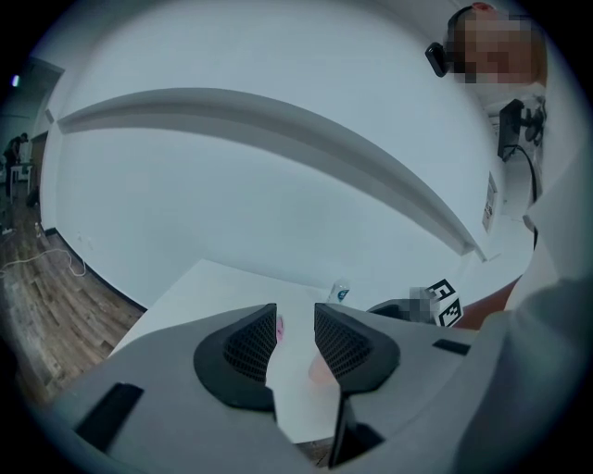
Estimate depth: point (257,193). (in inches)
about 23.9 in
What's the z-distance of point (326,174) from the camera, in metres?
about 0.623 m
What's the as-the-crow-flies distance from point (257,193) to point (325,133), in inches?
about 16.0 in
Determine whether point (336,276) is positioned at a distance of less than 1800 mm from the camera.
yep
